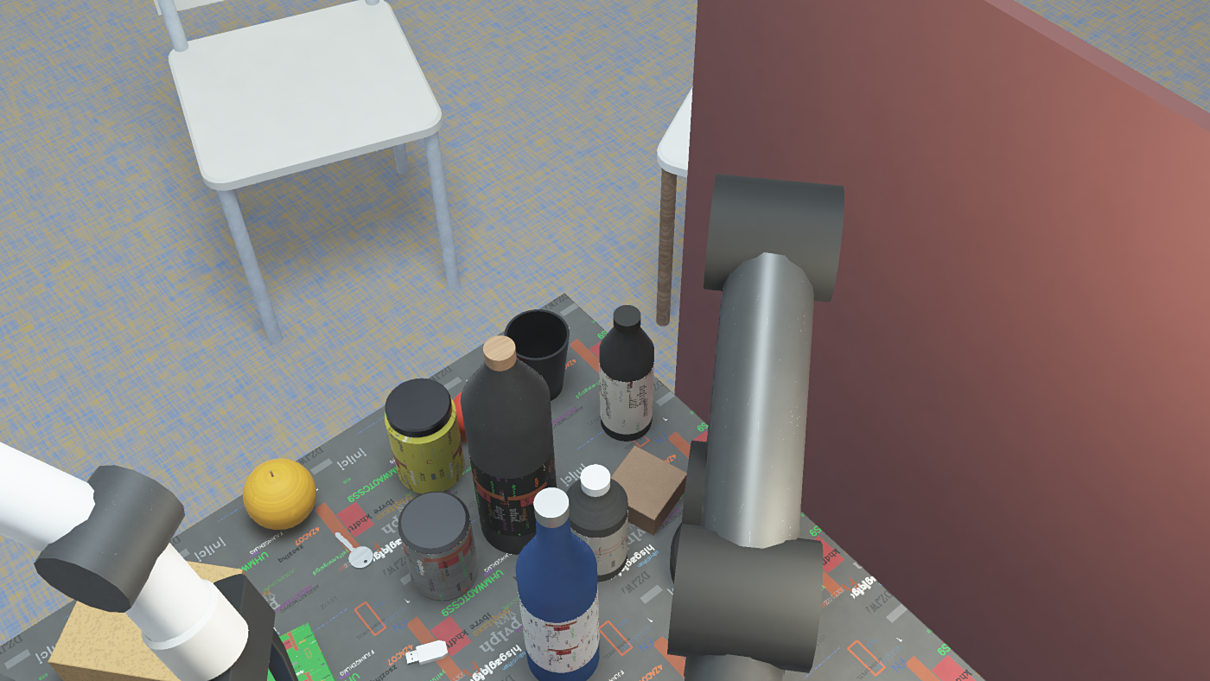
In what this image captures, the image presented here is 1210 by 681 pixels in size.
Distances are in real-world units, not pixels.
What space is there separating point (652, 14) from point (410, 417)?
2.108 metres

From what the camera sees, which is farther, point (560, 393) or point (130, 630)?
point (560, 393)

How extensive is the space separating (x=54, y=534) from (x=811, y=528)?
0.888 metres

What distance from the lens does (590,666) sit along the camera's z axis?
1269 mm

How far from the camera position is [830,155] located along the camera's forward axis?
4.588 ft

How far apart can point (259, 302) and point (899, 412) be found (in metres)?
1.365

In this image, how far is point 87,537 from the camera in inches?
27.23

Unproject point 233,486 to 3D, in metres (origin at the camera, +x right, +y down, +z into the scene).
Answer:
(-0.690, 0.272, 2.316)

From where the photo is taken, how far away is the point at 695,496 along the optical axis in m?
1.201

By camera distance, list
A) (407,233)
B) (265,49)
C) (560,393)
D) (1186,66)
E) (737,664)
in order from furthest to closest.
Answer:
(1186,66) → (407,233) → (265,49) → (560,393) → (737,664)

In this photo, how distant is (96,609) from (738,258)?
0.760m

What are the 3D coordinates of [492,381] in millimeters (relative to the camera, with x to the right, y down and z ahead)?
(-106, 39, 1174)

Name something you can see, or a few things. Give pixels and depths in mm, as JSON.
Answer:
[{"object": "jar", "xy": [424, 435], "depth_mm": 1335}, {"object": "cup", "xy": [541, 342], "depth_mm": 1503}]

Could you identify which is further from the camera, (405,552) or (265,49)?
(265,49)

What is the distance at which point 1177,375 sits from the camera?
1.161 metres

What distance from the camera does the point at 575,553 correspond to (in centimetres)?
112.0

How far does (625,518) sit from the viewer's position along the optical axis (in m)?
1.286

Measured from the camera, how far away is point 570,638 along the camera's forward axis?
1.190 m
